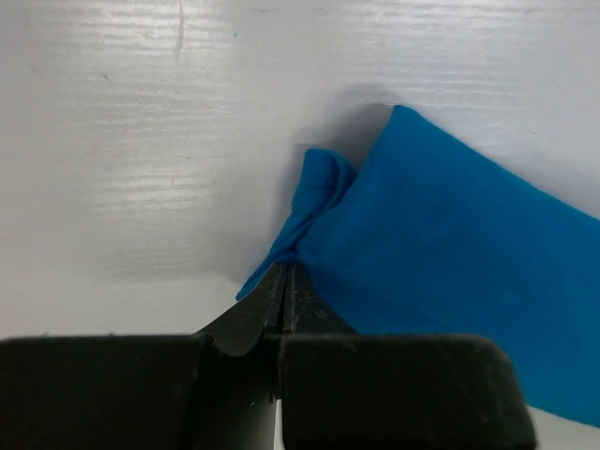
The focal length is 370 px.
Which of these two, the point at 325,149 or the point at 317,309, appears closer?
the point at 317,309

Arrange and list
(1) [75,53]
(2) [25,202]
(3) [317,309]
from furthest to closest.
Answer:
1. (2) [25,202]
2. (1) [75,53]
3. (3) [317,309]

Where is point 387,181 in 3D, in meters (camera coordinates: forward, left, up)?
(0.138, -0.032, 0.018)

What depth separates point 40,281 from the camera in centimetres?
15.5

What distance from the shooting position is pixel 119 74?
0.396 ft

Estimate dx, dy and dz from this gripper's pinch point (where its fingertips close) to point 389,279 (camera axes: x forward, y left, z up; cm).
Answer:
(0.3, -4.2, -0.4)

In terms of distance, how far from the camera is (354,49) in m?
0.12

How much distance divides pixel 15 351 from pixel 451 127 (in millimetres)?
143

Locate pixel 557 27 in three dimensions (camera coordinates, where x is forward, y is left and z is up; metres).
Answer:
(0.125, -0.087, 0.070)

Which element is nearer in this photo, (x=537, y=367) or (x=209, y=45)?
(x=209, y=45)

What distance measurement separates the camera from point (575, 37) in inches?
4.98

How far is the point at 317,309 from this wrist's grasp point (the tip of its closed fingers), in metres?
0.06

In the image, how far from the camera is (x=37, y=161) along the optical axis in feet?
0.43

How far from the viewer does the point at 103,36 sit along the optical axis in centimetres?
11.5

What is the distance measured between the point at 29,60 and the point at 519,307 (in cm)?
20.9

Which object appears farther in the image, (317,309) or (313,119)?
(313,119)

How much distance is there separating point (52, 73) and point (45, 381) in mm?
124

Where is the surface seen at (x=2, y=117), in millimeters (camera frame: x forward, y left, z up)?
(124, 103, 38)

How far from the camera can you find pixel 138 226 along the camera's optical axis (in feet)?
0.48

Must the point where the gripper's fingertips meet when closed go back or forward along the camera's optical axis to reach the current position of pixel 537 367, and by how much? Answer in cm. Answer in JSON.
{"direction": "forward", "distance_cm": 2.1}

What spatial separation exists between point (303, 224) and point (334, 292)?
0.03m

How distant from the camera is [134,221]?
146mm

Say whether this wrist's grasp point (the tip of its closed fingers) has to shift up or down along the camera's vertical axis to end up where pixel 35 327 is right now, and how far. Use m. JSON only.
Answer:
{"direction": "down", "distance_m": 0.028}

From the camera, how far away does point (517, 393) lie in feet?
0.10

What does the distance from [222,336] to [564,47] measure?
148mm

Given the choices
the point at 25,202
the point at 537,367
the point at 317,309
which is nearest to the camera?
the point at 317,309

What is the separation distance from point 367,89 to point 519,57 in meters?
0.06
